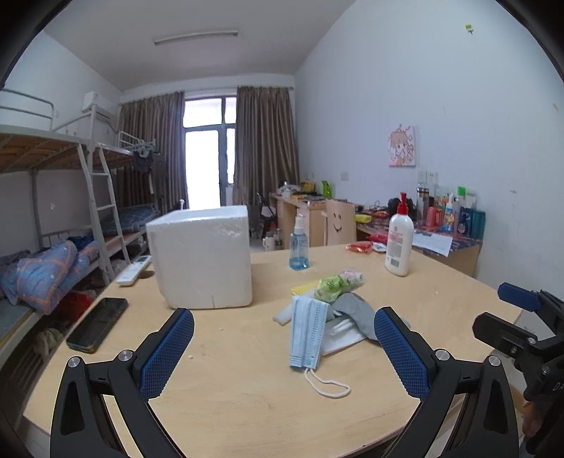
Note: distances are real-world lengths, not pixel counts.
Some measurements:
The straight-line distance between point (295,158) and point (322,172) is 43 in.
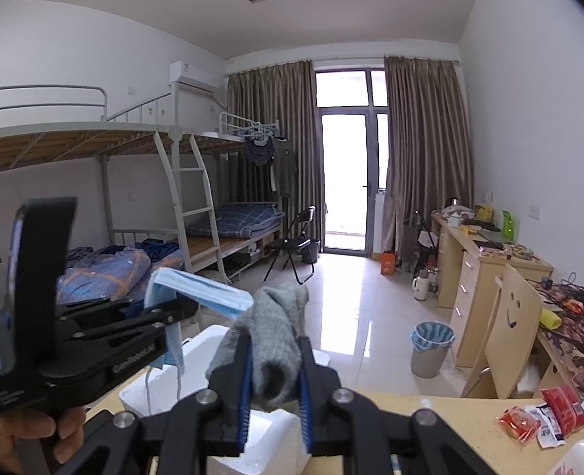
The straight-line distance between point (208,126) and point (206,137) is 63 in.
